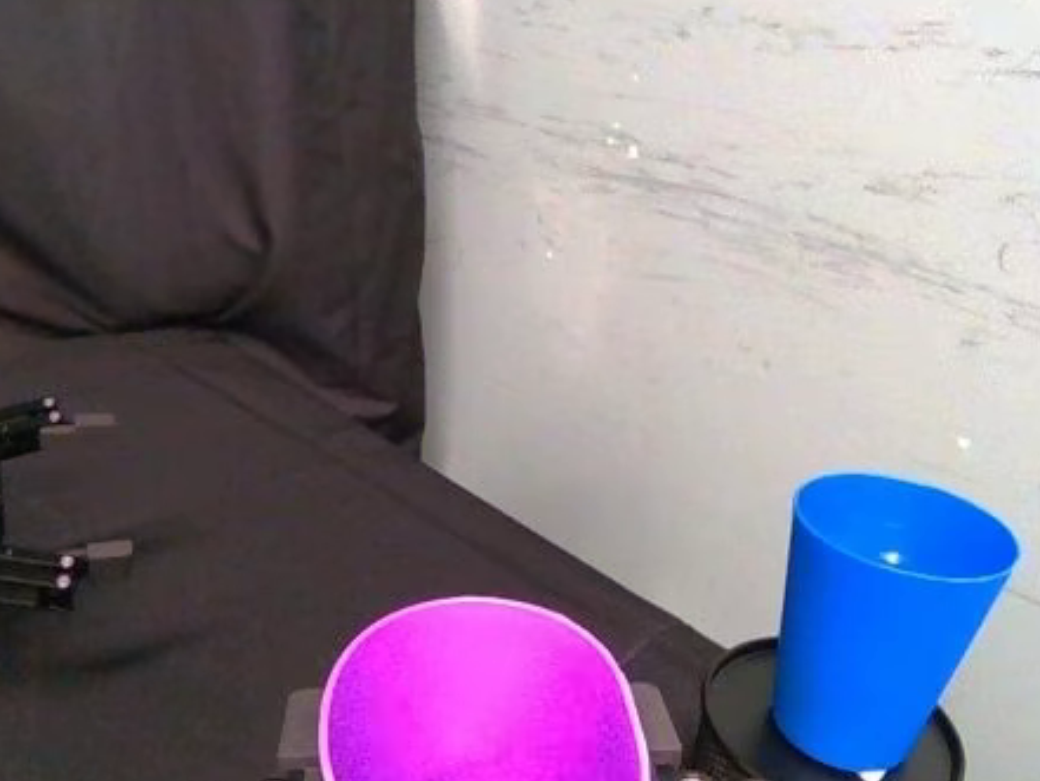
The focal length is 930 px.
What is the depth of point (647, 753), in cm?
14.2
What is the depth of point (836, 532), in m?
0.311
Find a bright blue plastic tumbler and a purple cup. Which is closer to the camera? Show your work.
Bright blue plastic tumbler: at (866, 609), depth ≈ 26.5 cm
Purple cup: at (484, 753), depth ≈ 17.1 cm
Comparison: 17.1 < 26.5
Closer: purple cup
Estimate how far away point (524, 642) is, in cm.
16.4
